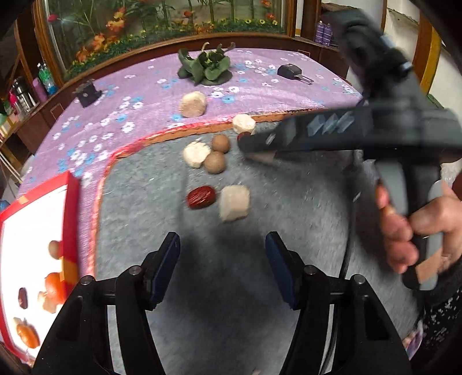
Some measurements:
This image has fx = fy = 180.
### the pale chunk @ (x=234, y=202), width
Give it in centimeters.
Looks like 2.6 centimetres.

### Which is farther away in this picture, the grey mat @ (x=219, y=288) or the red-rimmed white tray @ (x=71, y=219)?
Looks like the red-rimmed white tray.

